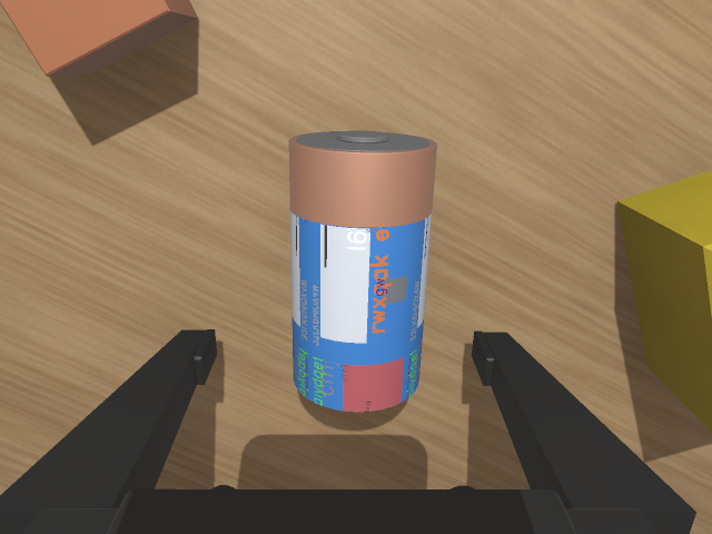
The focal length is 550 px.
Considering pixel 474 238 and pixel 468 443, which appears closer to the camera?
pixel 474 238

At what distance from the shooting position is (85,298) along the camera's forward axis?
0.153 metres

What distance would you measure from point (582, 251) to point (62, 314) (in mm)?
146

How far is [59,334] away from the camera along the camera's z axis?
0.513ft

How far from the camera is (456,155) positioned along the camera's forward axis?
0.462 feet

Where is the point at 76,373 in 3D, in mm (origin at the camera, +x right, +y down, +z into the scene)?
(-82, 31, 161)

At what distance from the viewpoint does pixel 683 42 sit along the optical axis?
132mm

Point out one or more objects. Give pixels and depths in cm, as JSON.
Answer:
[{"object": "battery", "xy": [359, 265], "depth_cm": 11.6}]

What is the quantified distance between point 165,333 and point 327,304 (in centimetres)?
6.1

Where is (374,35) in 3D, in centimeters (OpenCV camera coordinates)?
(0.4, -5.5, 13.0)

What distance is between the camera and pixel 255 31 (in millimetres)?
129

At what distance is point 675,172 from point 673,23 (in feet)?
0.120

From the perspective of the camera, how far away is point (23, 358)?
15.9cm

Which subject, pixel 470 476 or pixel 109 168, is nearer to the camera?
pixel 109 168

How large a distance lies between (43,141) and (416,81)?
0.094 metres

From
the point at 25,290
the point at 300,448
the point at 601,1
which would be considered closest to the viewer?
the point at 601,1

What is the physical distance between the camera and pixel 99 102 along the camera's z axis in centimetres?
13.4

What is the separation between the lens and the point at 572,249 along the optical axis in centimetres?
15.1
